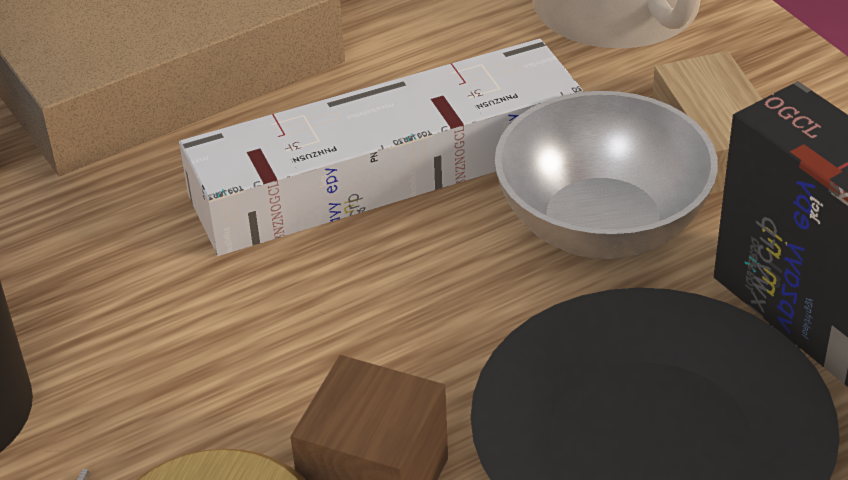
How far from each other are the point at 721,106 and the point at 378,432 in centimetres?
26.9

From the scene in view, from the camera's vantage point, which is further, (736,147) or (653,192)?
(653,192)

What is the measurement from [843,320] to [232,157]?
0.927 feet

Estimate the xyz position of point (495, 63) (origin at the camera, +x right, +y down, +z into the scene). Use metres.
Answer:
(0.035, -0.086, 0.800)

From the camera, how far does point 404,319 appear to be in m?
0.72

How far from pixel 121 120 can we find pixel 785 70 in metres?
0.34

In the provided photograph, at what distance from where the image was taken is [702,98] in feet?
2.59

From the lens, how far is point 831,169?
0.64 meters

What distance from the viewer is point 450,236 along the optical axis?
76.3 centimetres

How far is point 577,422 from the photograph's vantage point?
2.203ft

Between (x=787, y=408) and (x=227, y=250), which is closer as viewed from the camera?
(x=787, y=408)

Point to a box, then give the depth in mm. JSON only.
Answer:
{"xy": [364, 146], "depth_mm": 757}

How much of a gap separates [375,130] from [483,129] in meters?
0.05

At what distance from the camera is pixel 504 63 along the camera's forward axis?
0.80 m

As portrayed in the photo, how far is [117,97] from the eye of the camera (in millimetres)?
795

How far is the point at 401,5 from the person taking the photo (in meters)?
0.90

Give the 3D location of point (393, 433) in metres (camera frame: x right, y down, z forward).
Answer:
(-0.012, 0.073, 0.617)

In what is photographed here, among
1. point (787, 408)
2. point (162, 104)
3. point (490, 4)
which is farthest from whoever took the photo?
point (490, 4)
